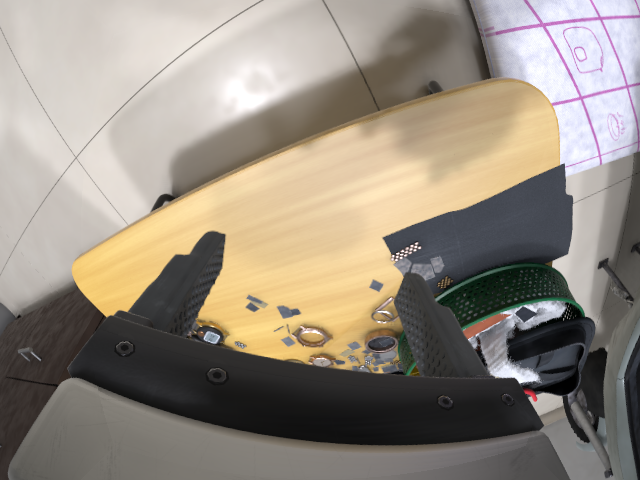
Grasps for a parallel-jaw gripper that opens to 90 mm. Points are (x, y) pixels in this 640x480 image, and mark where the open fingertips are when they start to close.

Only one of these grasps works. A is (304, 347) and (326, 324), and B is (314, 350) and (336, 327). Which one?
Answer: A

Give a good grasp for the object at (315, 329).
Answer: [[302, 347], [326, 322]]

